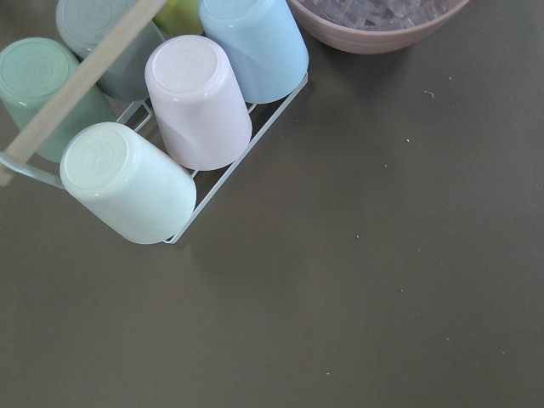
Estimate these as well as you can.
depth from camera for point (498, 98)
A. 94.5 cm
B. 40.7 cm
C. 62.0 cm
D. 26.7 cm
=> B
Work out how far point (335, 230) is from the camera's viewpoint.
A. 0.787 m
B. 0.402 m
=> B
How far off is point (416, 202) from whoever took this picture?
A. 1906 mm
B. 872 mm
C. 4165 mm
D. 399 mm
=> D
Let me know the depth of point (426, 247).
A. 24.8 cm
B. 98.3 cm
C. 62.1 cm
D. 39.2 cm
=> D
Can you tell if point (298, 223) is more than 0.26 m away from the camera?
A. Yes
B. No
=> A
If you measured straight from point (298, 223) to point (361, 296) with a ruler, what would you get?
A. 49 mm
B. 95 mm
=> B
